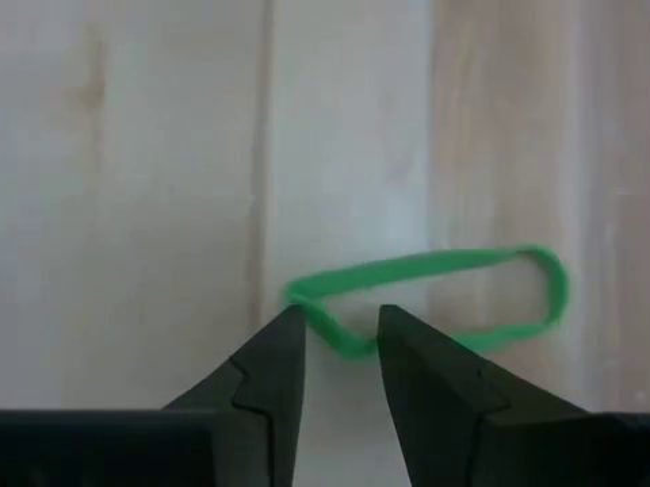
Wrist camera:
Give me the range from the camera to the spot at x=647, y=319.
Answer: Roughly 0.13 m
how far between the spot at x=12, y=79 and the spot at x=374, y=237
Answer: Roughly 0.10 m
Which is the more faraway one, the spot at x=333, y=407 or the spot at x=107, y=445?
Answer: The spot at x=333, y=407
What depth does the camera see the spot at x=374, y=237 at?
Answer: Roughly 0.12 m
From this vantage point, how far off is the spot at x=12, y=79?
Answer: Roughly 0.11 m
